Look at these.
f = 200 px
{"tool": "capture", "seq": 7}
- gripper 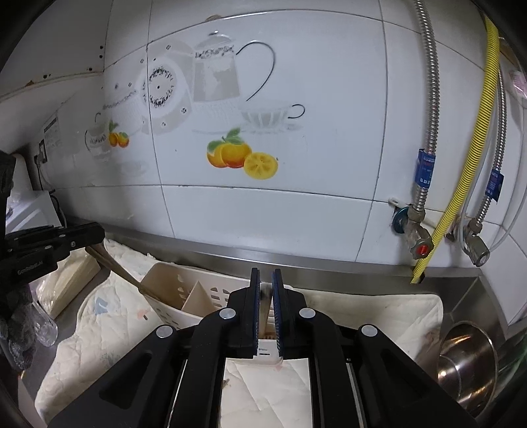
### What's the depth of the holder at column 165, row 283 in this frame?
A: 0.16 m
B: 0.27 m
B: 0.27 m

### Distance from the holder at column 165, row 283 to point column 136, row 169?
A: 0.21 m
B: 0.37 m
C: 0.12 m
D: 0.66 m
A: 0.21 m

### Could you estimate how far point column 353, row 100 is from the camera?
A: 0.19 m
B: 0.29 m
A: 0.19 m

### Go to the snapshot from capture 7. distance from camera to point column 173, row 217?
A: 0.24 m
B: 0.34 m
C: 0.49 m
B: 0.34 m

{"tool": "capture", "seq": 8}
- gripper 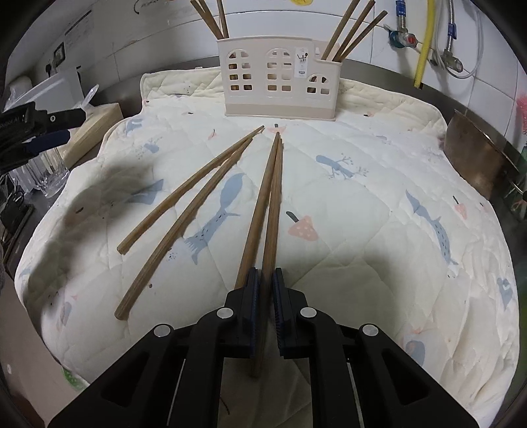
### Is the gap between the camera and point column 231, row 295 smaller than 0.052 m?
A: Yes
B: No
B: No

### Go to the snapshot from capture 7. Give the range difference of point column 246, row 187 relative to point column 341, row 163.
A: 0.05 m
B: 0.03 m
A: 0.05 m

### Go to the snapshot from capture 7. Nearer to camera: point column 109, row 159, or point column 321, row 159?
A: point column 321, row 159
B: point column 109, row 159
A: point column 321, row 159

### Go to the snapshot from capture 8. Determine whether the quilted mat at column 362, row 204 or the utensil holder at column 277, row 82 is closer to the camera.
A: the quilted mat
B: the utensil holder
A: the quilted mat

